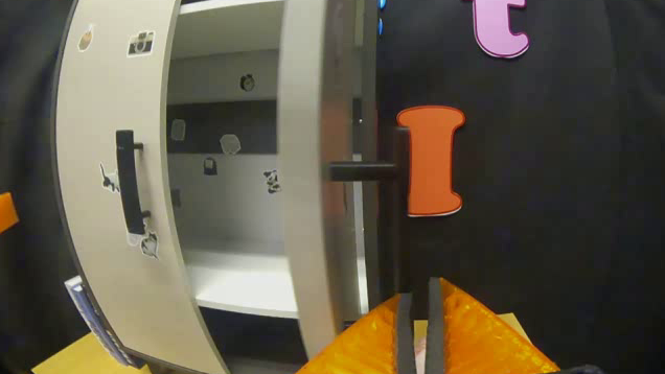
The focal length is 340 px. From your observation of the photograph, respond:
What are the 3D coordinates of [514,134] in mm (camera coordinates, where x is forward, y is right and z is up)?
(777, 475, 152)

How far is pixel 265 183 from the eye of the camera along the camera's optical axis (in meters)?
0.735

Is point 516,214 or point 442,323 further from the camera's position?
point 516,214

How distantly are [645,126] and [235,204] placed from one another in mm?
1071

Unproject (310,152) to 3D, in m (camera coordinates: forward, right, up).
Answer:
(0.097, -0.007, 0.011)

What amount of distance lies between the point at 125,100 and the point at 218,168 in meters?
0.358

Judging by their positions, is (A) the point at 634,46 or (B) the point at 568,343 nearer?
(A) the point at 634,46

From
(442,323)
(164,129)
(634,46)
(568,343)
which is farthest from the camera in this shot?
(568,343)

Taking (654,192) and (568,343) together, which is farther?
(568,343)

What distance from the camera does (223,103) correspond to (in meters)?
0.709

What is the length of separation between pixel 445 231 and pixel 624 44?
827mm

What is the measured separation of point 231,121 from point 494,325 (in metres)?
0.714

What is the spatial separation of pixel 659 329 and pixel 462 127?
0.909 m

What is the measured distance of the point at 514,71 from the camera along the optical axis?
2.455 feet

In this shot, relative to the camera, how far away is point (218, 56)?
2.238ft

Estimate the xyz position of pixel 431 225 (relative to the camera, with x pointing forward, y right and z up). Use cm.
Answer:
(86.9, 26.0, -12.0)

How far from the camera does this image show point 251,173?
2.412 feet

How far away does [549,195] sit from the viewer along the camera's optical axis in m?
0.775

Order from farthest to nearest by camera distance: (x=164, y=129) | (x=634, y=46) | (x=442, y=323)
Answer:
(x=634, y=46), (x=164, y=129), (x=442, y=323)

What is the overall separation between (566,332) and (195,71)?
1.350 metres

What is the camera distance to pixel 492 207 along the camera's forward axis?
823 mm

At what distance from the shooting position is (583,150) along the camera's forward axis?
0.725 meters

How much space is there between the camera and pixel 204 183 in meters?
0.758
